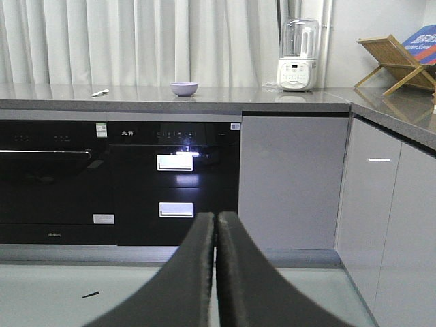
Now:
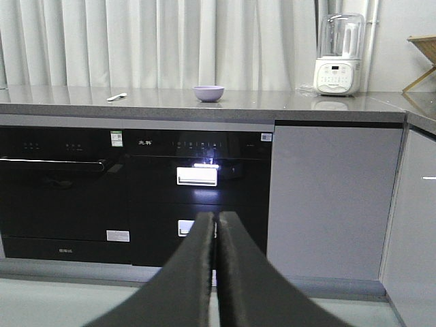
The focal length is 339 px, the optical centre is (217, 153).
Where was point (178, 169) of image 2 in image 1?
[158, 156]
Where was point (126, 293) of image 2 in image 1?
[111, 272]
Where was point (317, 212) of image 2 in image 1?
[280, 191]
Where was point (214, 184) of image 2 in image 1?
[191, 169]
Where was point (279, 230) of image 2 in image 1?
[248, 208]
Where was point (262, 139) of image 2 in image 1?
[232, 128]
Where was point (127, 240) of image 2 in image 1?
[112, 222]
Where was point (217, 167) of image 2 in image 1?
[193, 154]
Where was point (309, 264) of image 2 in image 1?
[275, 238]
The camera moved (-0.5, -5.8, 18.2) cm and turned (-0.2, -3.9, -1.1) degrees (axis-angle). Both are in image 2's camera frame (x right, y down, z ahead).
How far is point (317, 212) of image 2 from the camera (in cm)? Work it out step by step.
In image 1: (280, 191)
Lens distortion: small
Without the rotation = (280, 191) rotated by (0.2, 3.9, 1.1) degrees = (303, 192)
Parallax in y = 192 − 212 = -20 px
Pixels from centre = 192 − 153 = 39 px
Depth = (focal length × move down − pixels from centre × move ahead) / parallax = (339 × (-5.8) − 39 × 18.2) / (-20) = (-1966.2 − 709.8) / (-20) = -2676 / (-20) = 133.8 cm
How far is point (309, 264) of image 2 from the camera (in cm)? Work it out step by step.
In image 1: (275, 238)
Lens distortion: small
Without the rotation = (275, 238) rotated by (0.2, 3.9, 1.1) degrees = (297, 239)
Parallax in y = 239 − 264 = -25 px
Pixels from centre = 239 − 153 = 86 px
Depth = (focal length × move down − pixels from centre × move ahead) / parallax = (339 × (-5.8) − 86 × 18.2) / (-25) = (-1966.2 − 1565.2) / (-25) = -3531.4 / (-25) = 141.3 cm
